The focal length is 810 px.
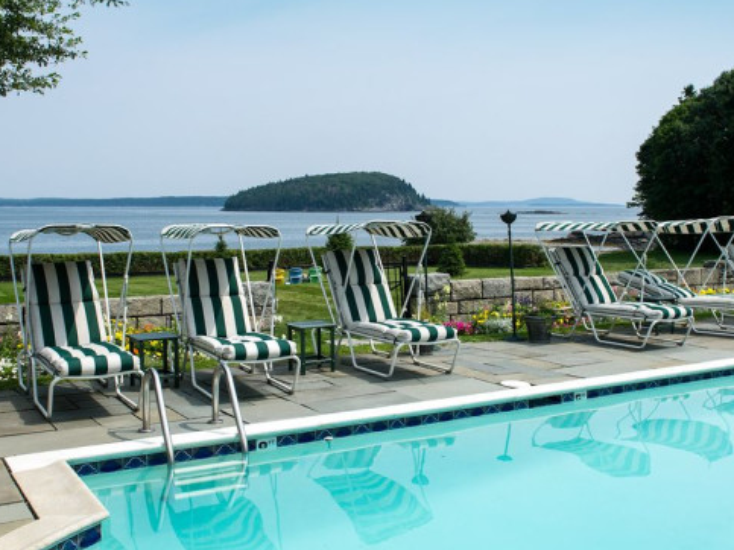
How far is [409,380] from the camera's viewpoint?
299 inches

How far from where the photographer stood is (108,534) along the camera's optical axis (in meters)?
4.44

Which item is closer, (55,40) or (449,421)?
(449,421)

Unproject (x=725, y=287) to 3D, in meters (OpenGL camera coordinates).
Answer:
(6.00, -0.22, -13.52)

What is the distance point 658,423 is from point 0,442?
507cm

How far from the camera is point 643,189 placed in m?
39.9

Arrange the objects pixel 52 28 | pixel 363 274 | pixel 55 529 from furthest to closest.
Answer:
pixel 52 28 > pixel 363 274 > pixel 55 529

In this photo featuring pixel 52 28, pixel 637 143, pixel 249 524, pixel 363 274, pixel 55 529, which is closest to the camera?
pixel 55 529

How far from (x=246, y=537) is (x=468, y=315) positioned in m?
7.60

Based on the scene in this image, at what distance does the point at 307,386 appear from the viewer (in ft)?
24.2

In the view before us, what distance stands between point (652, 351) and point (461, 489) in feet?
15.3

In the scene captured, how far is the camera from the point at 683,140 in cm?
3354

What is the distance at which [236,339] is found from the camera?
685 centimetres

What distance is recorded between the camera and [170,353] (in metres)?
8.83

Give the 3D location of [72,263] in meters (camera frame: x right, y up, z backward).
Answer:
(-2.56, 0.10, -7.13)

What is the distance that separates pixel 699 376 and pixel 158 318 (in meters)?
6.28

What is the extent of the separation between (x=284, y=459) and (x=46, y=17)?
32.0ft

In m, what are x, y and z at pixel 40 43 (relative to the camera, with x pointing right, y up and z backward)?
(-5.05, 3.58, -12.64)

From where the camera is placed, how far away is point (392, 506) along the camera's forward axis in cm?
497

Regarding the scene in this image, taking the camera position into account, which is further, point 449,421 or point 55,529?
point 449,421

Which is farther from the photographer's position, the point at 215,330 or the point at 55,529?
the point at 215,330

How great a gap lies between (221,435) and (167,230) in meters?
2.58

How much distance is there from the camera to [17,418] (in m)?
6.07
